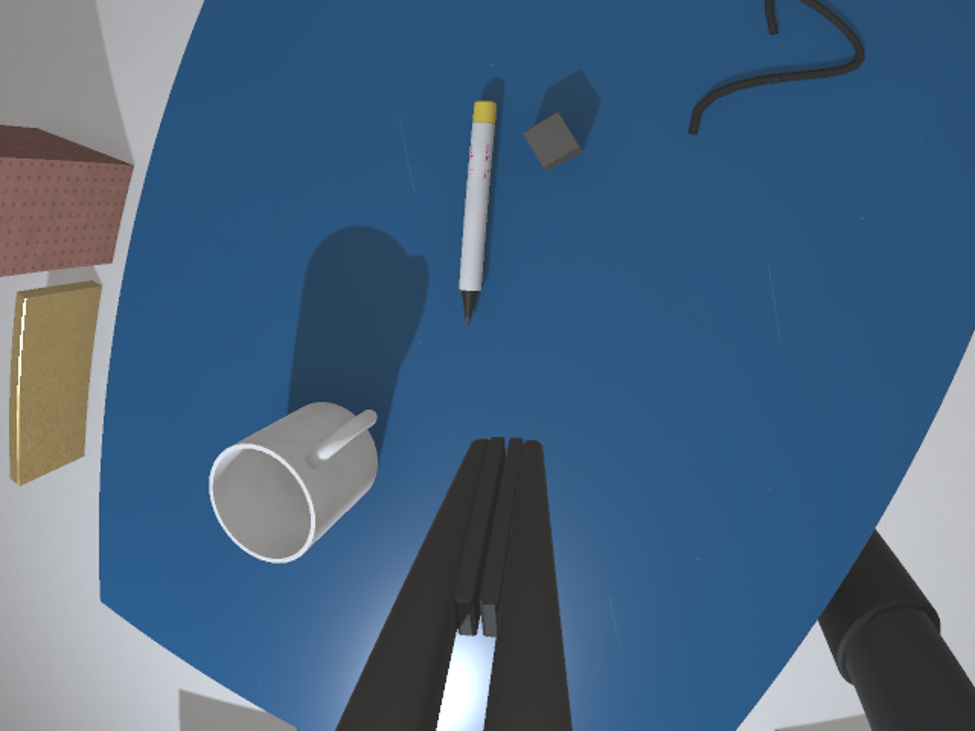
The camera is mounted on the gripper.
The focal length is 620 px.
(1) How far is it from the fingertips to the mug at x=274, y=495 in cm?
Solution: My estimate: 37.5 cm.
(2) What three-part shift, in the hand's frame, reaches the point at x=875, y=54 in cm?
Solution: 20.9 cm right, 10.8 cm up and 30.7 cm forward in the hand's frame.
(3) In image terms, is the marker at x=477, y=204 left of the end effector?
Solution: yes
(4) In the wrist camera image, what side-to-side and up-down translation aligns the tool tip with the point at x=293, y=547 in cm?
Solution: Needs 16.8 cm left and 20.0 cm down to point at the point at x=293, y=547.
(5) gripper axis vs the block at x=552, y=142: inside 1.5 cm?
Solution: no
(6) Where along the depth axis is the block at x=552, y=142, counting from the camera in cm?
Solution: Looks like 34.8 cm.
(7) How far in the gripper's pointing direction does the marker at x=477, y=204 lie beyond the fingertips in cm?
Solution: Around 29.5 cm to go.
